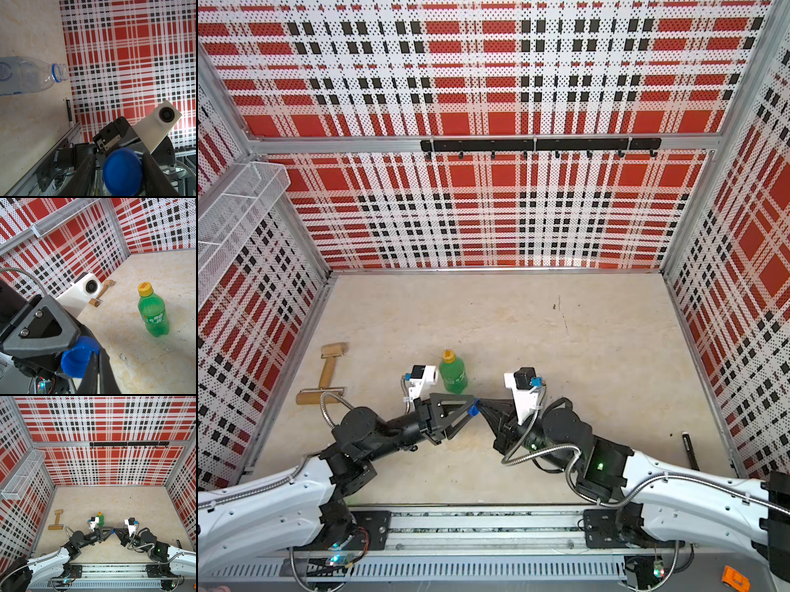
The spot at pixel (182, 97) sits 0.633 m from the camera.
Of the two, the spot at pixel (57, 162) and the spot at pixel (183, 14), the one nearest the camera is the spot at pixel (57, 162).
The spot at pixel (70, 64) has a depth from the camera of 0.723 m.
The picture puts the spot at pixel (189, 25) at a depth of 0.590 m.
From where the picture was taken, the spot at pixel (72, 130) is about 0.615 m away.
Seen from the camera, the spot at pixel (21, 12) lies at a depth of 0.372 m.
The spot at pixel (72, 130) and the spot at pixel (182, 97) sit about 0.699 m from each other.
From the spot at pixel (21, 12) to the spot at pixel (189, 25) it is 0.839 m.
